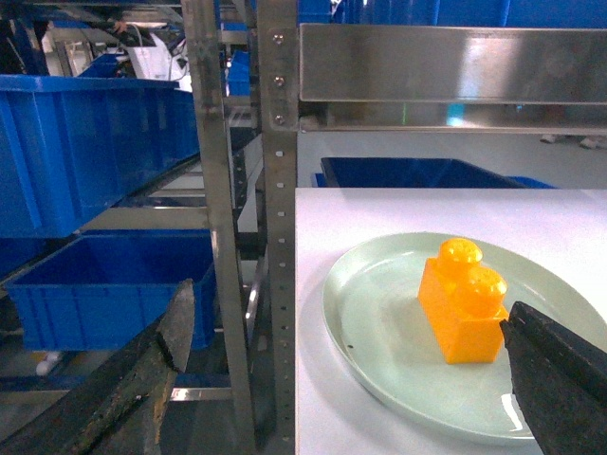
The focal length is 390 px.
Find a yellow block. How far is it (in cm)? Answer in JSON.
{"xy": [463, 301], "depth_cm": 21.9}
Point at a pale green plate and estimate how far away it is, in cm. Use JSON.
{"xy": [365, 332], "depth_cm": 25.7}
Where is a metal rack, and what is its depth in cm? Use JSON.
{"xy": [220, 209], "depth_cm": 58.1}
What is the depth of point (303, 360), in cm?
23.6
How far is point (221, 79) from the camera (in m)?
0.49
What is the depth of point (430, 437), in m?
0.20
